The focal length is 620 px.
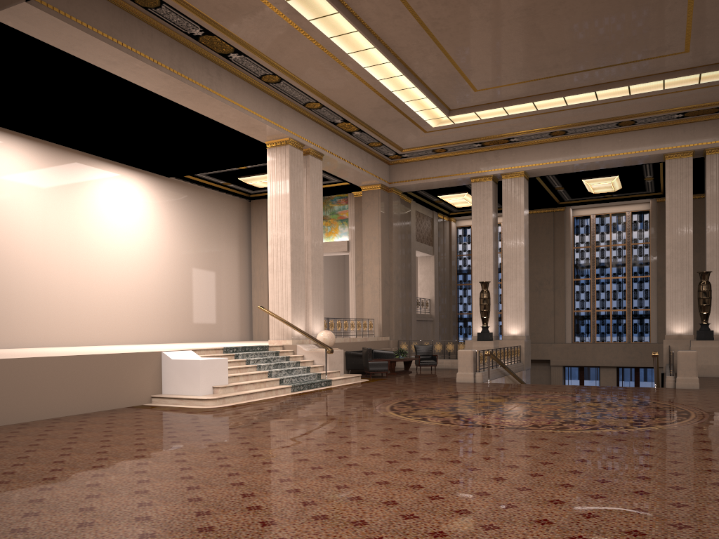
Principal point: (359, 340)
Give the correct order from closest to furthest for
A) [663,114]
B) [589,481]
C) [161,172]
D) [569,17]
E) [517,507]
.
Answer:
1. [517,507]
2. [589,481]
3. [569,17]
4. [663,114]
5. [161,172]

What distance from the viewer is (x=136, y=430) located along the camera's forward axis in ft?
27.4

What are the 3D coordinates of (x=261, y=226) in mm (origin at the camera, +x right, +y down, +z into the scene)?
(-3719, -4336, 23487)

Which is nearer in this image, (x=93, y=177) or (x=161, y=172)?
(x=93, y=177)

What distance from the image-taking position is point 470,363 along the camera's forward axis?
15271mm

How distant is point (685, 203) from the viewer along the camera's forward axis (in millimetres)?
17797

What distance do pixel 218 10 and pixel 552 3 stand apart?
6270 millimetres

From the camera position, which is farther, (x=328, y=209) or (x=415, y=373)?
(x=328, y=209)

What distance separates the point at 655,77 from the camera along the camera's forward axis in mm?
15015

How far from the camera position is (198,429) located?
329 inches

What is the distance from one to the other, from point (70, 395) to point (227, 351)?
15.1ft

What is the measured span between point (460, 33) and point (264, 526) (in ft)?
38.7

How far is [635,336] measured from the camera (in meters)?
25.2

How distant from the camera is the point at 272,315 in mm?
15654

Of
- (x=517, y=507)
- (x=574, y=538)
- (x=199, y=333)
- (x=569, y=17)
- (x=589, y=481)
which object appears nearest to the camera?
(x=574, y=538)

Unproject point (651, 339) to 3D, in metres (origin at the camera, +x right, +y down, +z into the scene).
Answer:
(11.53, -0.05, 24.38)

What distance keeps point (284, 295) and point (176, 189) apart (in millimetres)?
6899

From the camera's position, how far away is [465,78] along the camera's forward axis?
1506 cm

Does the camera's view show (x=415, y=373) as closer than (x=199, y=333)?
Yes

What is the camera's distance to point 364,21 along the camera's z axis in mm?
12239

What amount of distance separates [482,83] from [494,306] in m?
7.47

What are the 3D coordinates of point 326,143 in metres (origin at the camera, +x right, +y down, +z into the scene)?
(-0.93, -5.64, 17.69)

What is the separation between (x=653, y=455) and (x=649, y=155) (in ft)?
47.7
